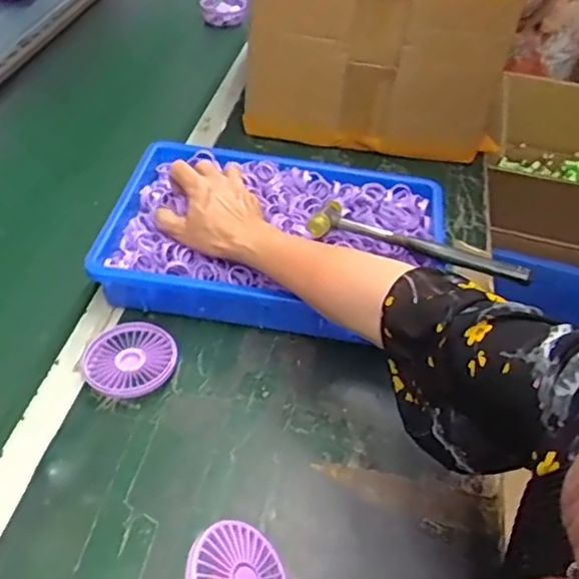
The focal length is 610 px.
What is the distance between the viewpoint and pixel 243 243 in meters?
0.575

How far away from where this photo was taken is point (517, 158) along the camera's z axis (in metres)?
1.220

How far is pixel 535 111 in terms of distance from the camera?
1115 millimetres

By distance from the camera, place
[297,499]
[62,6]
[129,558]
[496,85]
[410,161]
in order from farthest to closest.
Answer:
[62,6] > [496,85] > [410,161] > [297,499] > [129,558]

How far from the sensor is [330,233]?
683 mm

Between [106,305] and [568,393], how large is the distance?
0.475 m

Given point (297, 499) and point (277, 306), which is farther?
point (277, 306)

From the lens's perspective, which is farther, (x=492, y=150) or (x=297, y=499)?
(x=492, y=150)

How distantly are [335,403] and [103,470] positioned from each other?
8.69 inches

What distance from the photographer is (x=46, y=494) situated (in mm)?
497

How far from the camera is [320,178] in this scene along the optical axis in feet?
2.444

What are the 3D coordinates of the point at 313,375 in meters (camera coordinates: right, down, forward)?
(0.024, 0.087, 0.617)

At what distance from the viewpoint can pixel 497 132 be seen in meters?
1.145

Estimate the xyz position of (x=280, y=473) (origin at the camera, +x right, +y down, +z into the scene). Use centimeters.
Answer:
(-0.7, 16.1, 53.4)

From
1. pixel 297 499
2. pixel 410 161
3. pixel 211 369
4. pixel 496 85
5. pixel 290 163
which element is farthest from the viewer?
pixel 496 85

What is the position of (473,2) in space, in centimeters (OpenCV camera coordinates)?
(22.4, -34.9, 74.1)

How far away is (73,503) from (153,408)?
4.29 inches

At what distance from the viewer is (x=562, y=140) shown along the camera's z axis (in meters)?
1.177

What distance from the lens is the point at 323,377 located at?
618 millimetres

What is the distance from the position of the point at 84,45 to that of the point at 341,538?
0.890 metres

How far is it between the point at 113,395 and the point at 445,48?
0.615m

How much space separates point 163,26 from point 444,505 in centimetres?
96.8

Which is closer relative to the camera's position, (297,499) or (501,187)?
(297,499)
